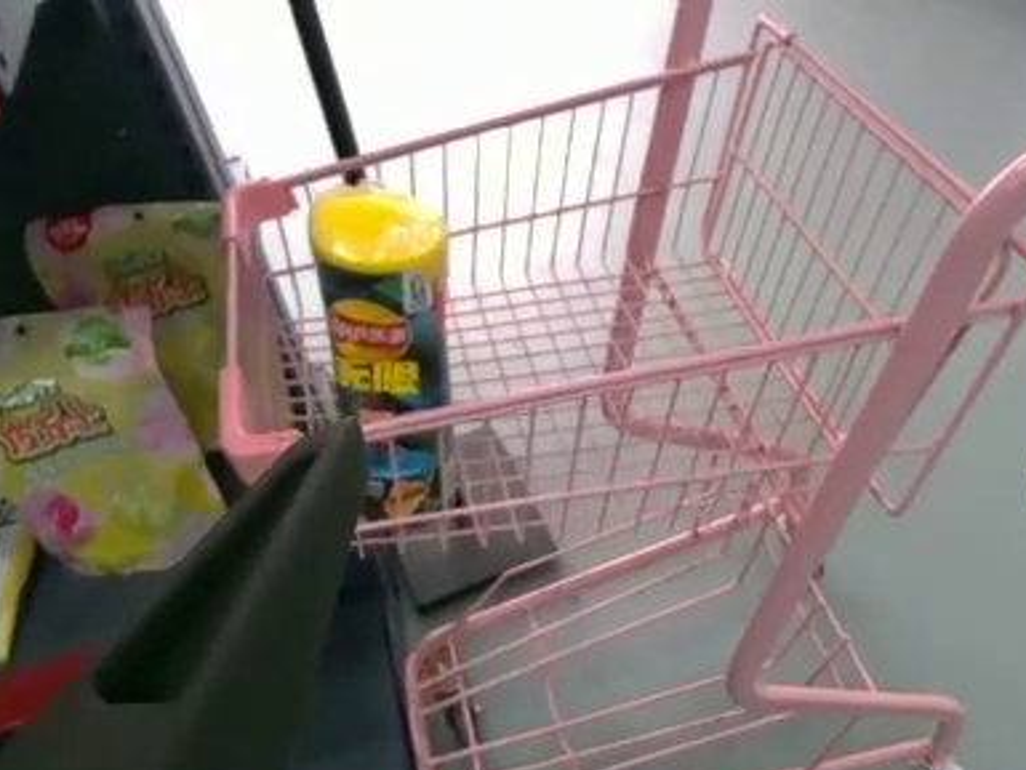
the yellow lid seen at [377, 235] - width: 6.6 cm.
